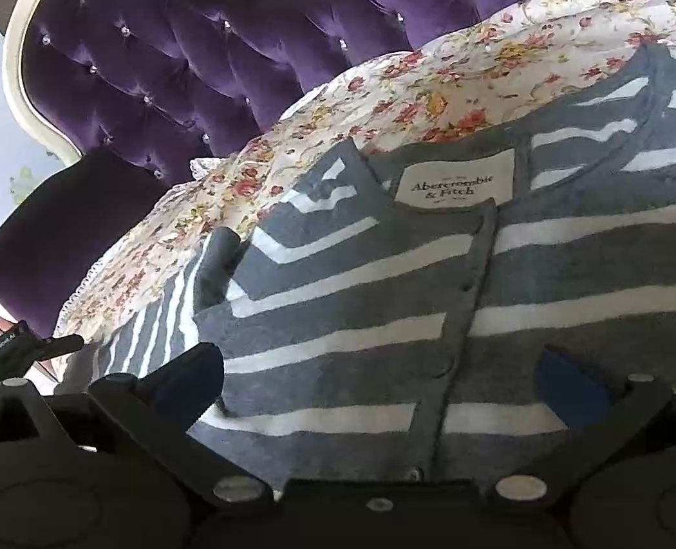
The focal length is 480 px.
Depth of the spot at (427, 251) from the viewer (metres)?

0.222 m

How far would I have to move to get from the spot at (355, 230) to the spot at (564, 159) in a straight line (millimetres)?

122 mm

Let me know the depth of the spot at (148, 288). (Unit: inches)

19.3 in

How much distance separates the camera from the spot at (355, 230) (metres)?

0.276 m

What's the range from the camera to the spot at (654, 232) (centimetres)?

15.1 cm

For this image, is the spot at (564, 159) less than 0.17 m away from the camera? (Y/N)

N

